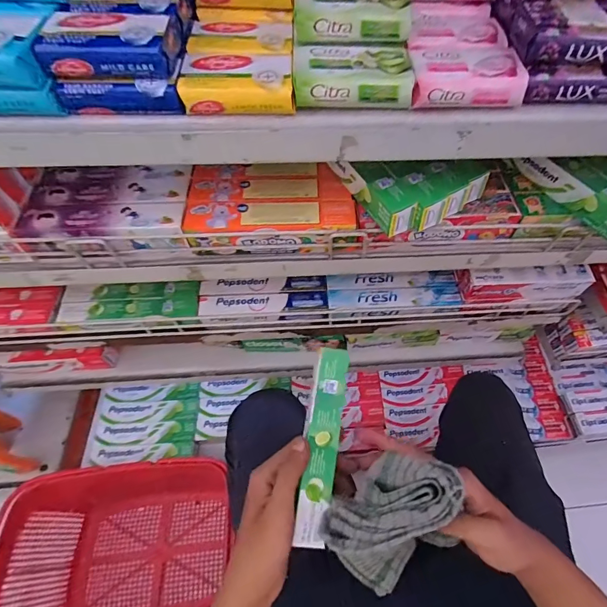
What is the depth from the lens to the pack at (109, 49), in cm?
24.7
